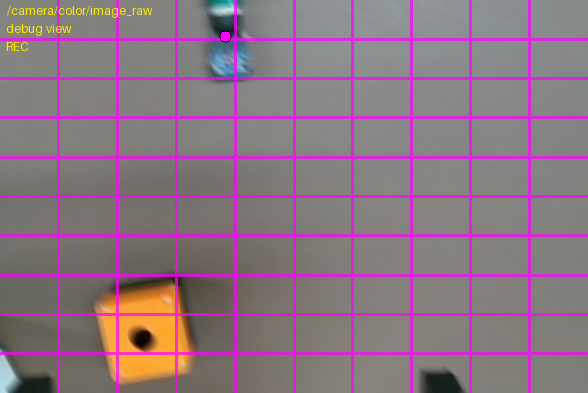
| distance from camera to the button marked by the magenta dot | 22.7 inches. |
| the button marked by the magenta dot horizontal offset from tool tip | 1.4 inches left. |
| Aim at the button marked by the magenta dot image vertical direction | Up. |
